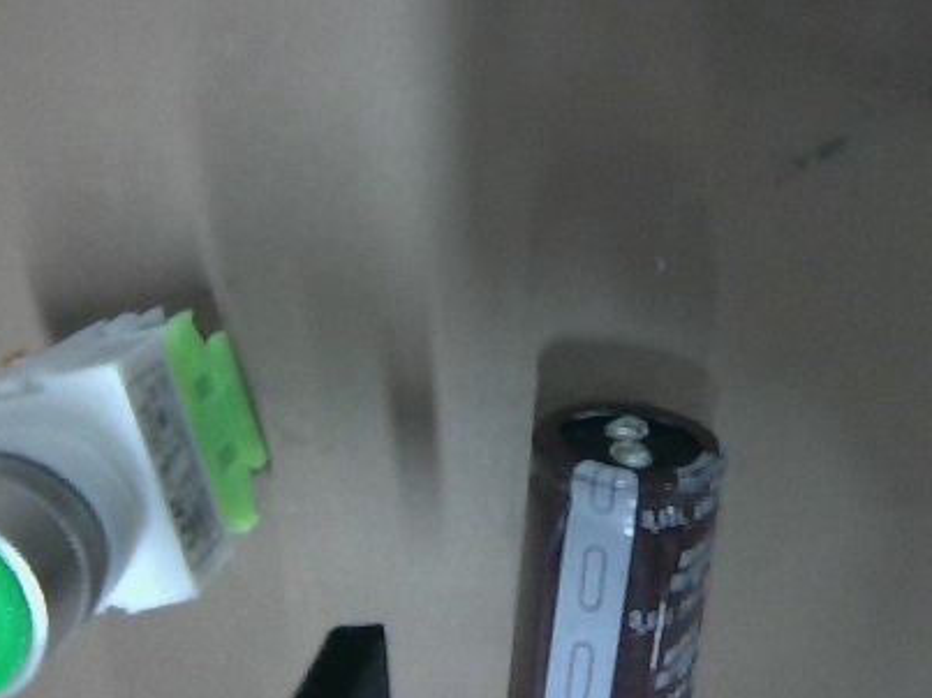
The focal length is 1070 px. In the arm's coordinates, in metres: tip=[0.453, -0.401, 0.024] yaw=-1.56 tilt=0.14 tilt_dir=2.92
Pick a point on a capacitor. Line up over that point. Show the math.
Capacitor: at (625, 477)
Where the gripper would land: (706, 641)
Error right in the image ≈ -0.012 m
Error up in the image ≈ 0.029 m
Image right, in the arm's axes = (cos(yaw), sin(yaw)) = (cos(-1.56), sin(-1.56)) = (0.011, -1.000)
Image up, in the arm's axes = (-sin(yaw), cos(yaw)) = (1.000, 0.011)
Move = error right * image right + error up * image up = -0.012 * (0.011, -1.000) + 0.029 * (1.000, 0.011) = (0.029, 0.012) m
Goal = tip + move = (0.453, -0.401) + (0.029, 0.012) = (0.482, -0.389) m
Length of the move = sqrt(0.029^2 + 0.012^2) = 0.031 m
Lined up already (within 0.02 m)? 0.031 >= 0.02, so no
